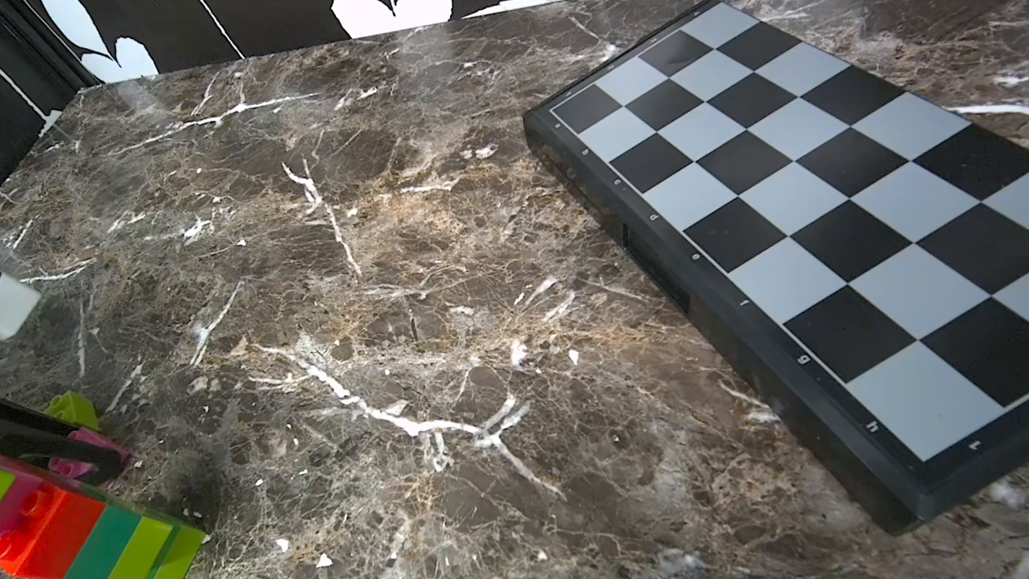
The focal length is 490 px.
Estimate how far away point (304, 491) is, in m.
0.28
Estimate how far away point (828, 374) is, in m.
0.20
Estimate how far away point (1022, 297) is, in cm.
18.7
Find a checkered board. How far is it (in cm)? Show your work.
Position in the image: (925, 286)
Opposite edges: (727, 353), (974, 124)
Size in pixels = √((974 - 727)² + (353 - 124)²) = 337 px
Actual size ≈ 15.0 cm
Distance = focal length · actual size / size in pixels = 490 · 15.0 / 337 = 21.8 cm
